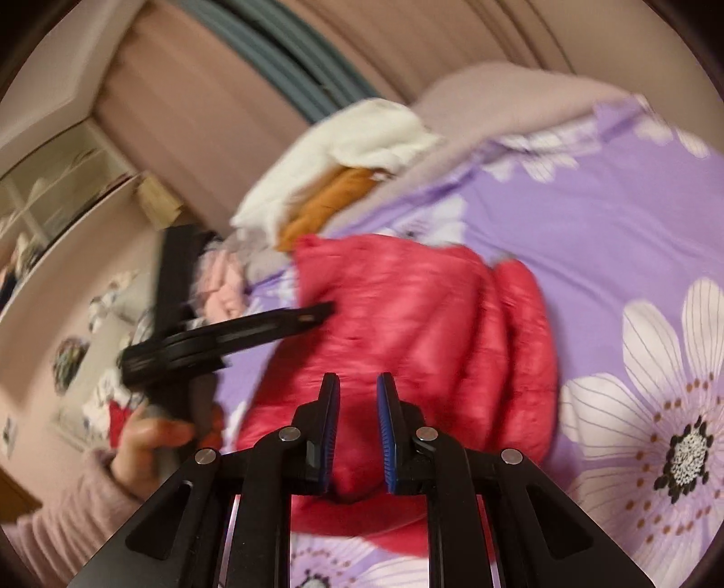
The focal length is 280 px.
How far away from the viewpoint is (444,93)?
0.74m

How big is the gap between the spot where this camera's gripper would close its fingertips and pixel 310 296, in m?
0.09

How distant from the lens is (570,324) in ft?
0.56

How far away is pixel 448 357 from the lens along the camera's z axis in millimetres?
130

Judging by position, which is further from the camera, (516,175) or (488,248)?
(516,175)

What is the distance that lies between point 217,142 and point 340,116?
1.08 m

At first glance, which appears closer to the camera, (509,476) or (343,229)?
(509,476)

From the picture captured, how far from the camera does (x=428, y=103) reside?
0.79 meters

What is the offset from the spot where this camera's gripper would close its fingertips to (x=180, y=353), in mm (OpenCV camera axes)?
(-104, -11, 3)

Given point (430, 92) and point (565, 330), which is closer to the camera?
point (565, 330)

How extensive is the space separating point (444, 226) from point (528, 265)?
0.578ft

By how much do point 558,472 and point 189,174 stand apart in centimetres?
196.8

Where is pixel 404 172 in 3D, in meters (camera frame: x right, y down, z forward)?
(0.085, -0.272, 0.501)

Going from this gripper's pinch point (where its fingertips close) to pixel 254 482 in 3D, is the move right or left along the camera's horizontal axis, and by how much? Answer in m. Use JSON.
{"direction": "left", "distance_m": 0.026}

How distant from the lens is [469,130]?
42.5cm

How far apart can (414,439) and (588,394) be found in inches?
5.77

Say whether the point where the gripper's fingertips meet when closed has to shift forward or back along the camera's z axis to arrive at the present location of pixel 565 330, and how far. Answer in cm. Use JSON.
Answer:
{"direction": "forward", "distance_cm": 4.4}

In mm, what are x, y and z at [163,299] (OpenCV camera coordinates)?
(-128, -6, 147)

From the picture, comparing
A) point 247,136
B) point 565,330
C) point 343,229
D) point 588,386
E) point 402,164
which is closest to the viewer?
point 588,386

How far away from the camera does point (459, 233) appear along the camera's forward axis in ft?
1.16

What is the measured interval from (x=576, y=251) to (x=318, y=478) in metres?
0.28

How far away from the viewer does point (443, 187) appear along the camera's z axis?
0.45m

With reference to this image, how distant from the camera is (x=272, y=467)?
0.06 meters

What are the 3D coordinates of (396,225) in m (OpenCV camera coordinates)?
(0.066, -0.158, 0.508)

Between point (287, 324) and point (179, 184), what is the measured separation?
188.0 centimetres

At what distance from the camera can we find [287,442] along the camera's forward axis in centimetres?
6.9

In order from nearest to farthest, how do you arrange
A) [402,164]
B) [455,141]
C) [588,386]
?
[588,386] → [455,141] → [402,164]
